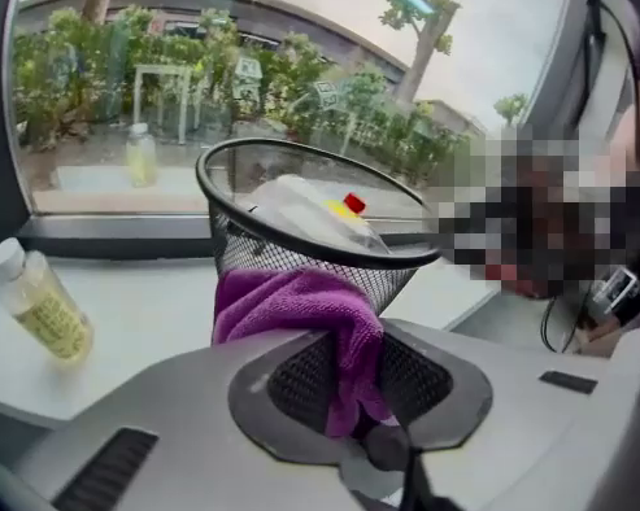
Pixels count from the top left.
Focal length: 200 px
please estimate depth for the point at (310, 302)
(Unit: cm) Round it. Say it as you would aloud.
ten centimetres
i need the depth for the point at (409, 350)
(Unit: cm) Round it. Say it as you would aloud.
seven centimetres
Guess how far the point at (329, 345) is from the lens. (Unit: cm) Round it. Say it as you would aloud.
nine centimetres
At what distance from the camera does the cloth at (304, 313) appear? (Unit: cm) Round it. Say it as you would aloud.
nine centimetres
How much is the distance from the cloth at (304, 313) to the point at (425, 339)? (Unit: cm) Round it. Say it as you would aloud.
six centimetres
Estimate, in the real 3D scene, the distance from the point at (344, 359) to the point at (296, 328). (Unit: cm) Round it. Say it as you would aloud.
three centimetres
